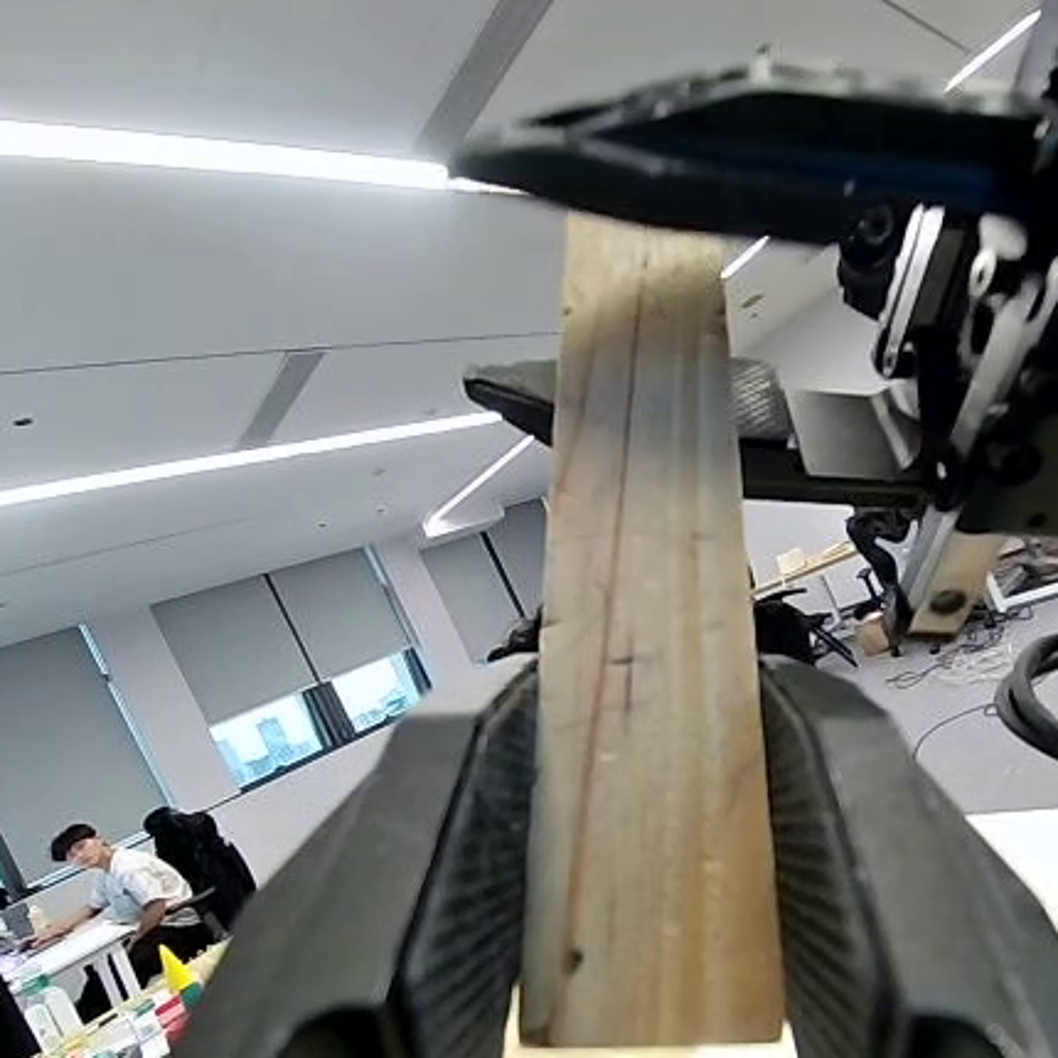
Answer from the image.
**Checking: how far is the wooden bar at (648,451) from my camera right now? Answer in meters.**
0.108 m.

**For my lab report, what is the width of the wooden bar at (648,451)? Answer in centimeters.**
Roughly 2.6 cm.

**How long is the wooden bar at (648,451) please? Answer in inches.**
Somewhere around 4.4 in.

